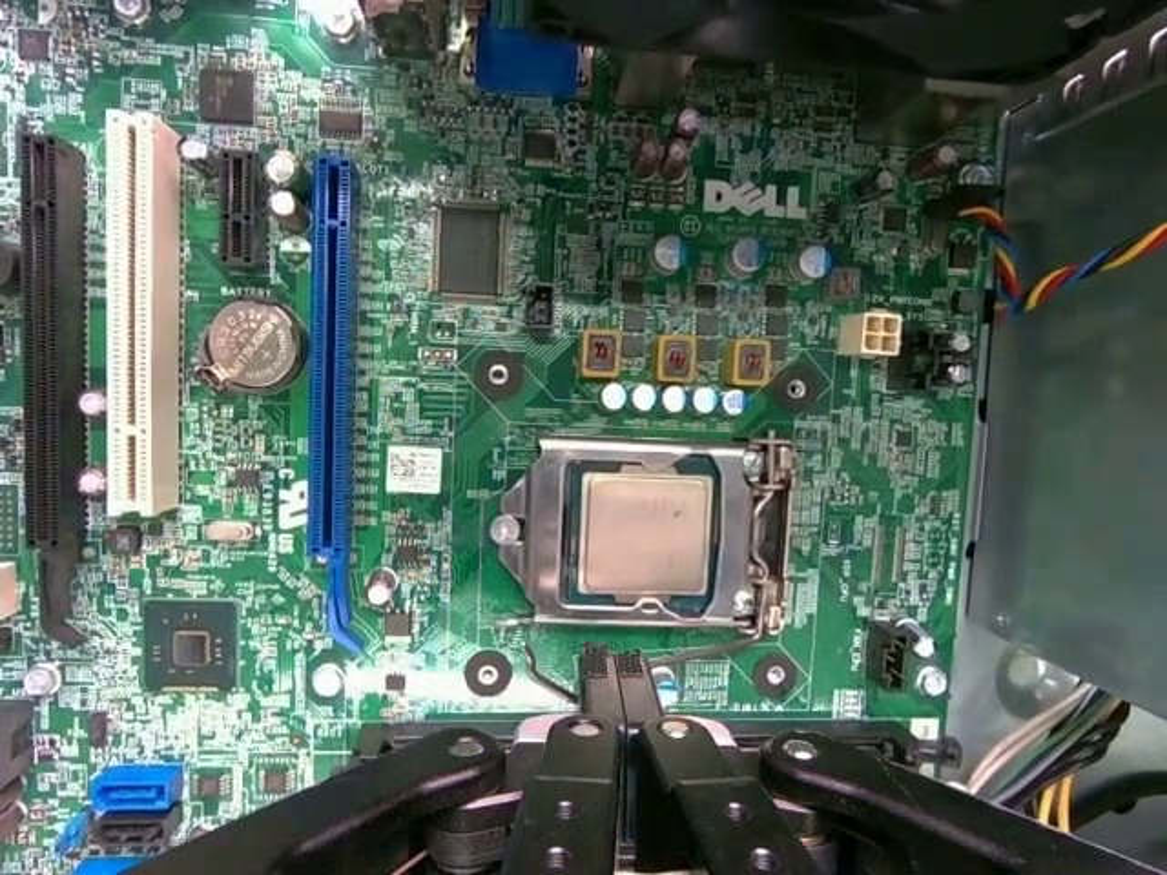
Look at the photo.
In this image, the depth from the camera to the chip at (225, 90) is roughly 164 mm.
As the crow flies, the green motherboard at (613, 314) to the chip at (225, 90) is 103 mm.
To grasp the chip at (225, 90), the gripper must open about 12 mm.
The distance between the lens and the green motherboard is 178 mm.
